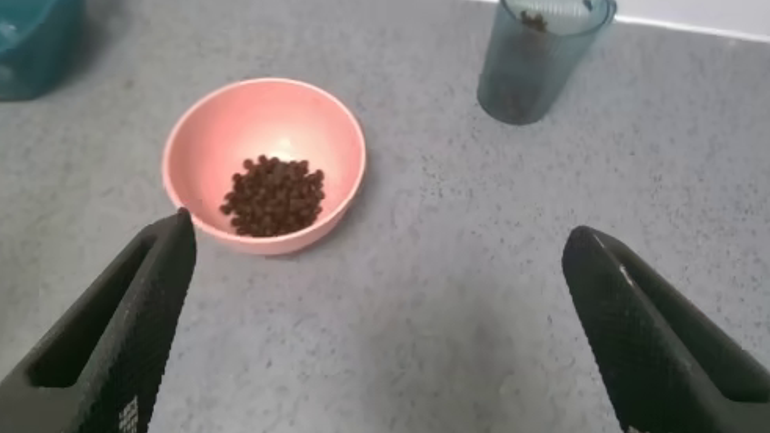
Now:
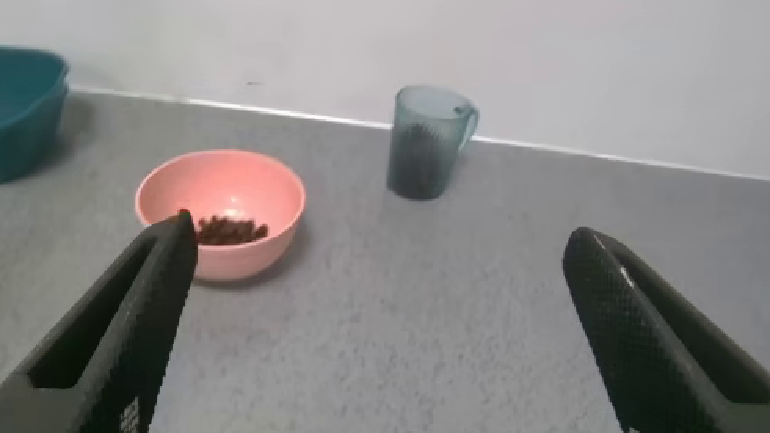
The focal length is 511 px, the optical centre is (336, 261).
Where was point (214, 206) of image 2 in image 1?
[261, 147]
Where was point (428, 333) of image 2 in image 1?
[501, 325]
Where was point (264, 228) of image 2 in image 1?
[319, 175]
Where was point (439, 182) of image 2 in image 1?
[544, 102]
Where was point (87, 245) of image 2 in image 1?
[124, 188]
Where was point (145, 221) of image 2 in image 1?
[176, 192]
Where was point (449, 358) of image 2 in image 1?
[520, 361]
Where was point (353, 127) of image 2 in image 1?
[442, 0]
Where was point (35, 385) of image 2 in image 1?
on the gripper
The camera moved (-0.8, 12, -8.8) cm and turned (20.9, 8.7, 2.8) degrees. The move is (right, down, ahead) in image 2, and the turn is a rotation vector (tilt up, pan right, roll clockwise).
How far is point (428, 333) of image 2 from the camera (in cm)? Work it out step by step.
Match in image 1: (501, 325)
Lens distortion: small
Without the rotation = (501, 325) rotated by (-20.9, -8.7, -2.8) degrees = (440, 519)
Disparity in y = 519 − 333 = 186 px
Pixels from centre = 519 − 261 = 258 px
Depth = (focal length × move down − pixels from centre × move ahead) ÷ disparity = (511 × 12 − 258 × (-8.8)) ÷ 186 = (6132 − (-2270.4)) ÷ 186 = 8402.4 ÷ 186 = 45.2 cm
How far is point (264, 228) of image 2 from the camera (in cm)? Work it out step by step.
Match in image 1: (319, 175)
Lens distortion: small
Without the rotation = (319, 175) rotated by (-20.9, -8.7, -2.8) degrees = (239, 367)
Disparity in y = 367 − 228 = 139 px
Pixels from centre = 367 − 261 = 106 px
Depth = (focal length × move down − pixels from centre × move ahead) ÷ disparity = (511 × 12 − 106 × (-8.8)) ÷ 139 = (6132 − (-932.8)) ÷ 139 = 7064.8 ÷ 139 = 50.8 cm
